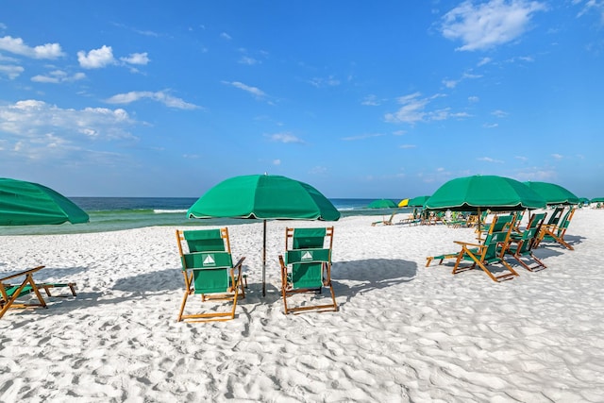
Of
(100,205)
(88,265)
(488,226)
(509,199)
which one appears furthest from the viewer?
(100,205)

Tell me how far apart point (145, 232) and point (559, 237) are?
62.8ft

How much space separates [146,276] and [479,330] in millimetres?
6421

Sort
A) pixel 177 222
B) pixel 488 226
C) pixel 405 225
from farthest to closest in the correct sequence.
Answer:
pixel 177 222, pixel 405 225, pixel 488 226

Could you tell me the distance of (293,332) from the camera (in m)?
3.92

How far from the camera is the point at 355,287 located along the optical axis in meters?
5.89

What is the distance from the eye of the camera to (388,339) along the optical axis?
12.1ft

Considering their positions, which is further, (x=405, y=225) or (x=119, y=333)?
(x=405, y=225)

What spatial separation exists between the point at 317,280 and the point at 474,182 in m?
4.23

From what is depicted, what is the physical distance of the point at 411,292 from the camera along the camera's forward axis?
550 cm

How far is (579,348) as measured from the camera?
3.35 m

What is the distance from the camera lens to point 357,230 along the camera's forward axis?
17188mm

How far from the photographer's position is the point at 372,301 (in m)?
5.04

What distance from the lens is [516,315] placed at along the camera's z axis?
4.30m

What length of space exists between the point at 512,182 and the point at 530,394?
5314 mm

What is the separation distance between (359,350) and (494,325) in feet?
6.31

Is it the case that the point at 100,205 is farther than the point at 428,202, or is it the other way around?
the point at 100,205

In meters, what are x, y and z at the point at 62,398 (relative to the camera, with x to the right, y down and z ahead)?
(-2.01, 1.65, 2.63)

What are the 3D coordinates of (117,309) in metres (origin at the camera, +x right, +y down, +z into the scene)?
(-2.82, 1.65, 4.80)

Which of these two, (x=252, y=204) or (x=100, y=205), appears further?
(x=100, y=205)

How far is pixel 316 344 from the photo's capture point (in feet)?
11.8

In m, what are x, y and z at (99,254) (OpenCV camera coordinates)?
(-6.49, 1.70, 10.05)

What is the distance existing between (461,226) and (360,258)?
1115 cm
